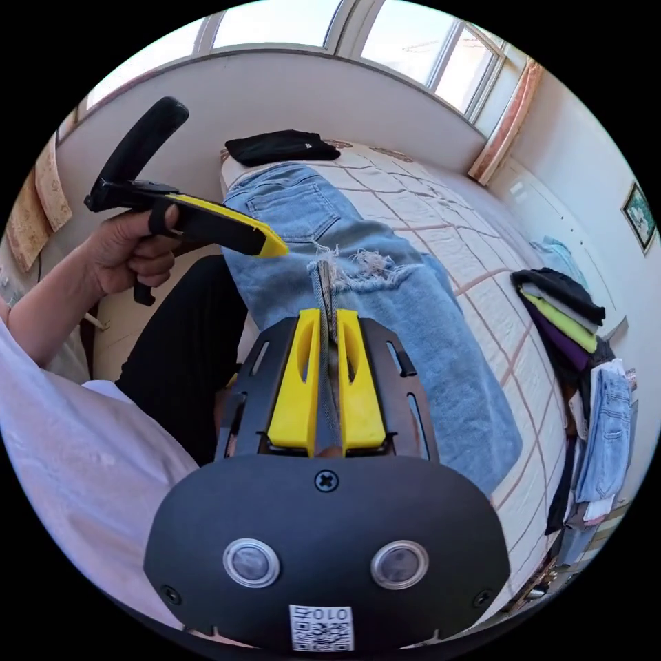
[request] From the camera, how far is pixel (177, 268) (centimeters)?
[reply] The camera is 77.2 centimeters from pixel (177, 268).
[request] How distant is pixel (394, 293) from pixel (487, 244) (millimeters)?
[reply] ~519 millimeters
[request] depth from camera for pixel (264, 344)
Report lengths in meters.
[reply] I'd estimate 0.095 meters.
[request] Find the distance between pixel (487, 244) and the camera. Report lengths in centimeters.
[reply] I'd estimate 42.5 centimeters.
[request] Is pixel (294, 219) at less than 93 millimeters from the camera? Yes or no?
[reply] No
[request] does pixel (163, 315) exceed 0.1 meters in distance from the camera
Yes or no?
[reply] Yes
